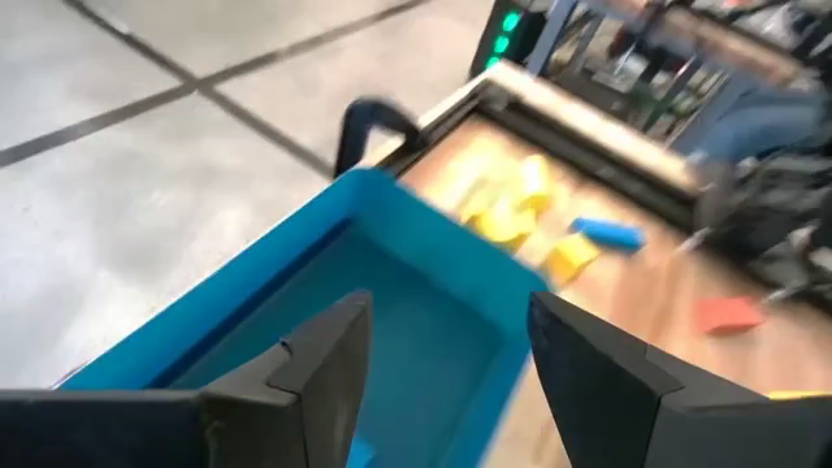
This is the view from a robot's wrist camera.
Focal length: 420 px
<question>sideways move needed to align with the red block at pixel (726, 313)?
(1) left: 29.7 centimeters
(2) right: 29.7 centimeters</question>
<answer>(2)</answer>
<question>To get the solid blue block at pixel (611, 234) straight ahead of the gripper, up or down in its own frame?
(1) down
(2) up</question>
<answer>(1)</answer>
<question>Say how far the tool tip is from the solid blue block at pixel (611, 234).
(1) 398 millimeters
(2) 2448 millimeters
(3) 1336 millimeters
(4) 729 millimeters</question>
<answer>(1)</answer>
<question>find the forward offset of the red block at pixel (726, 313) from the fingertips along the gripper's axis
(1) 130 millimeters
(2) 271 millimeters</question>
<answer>(2)</answer>
